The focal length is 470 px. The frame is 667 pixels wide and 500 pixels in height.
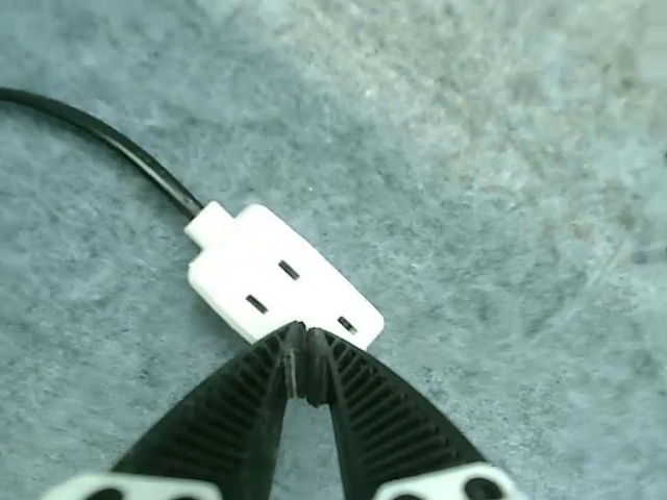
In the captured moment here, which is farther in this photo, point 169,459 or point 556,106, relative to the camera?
point 556,106

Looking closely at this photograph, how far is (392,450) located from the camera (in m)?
0.086

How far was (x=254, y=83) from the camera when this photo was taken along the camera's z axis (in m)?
0.122

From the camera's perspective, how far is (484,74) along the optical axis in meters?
0.121

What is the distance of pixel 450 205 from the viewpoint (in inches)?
5.28

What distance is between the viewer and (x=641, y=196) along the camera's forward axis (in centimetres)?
13.3

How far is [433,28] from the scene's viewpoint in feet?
0.386

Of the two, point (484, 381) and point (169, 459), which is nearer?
point (169, 459)

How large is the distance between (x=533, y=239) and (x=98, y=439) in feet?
0.519

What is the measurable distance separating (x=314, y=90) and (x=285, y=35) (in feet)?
0.048

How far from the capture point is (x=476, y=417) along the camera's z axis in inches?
6.33

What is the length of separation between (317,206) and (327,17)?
4.9 centimetres

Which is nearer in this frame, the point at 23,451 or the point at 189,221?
the point at 189,221

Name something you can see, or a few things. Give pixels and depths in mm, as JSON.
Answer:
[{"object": "white outlet socket", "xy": [271, 273], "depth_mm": 126}]

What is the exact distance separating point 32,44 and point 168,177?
0.045 metres

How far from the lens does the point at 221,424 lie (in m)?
0.089

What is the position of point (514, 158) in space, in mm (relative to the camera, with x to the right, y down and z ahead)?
(47, -25, 129)

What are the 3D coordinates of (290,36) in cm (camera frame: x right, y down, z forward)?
(-1.4, -5.4, 11.8)
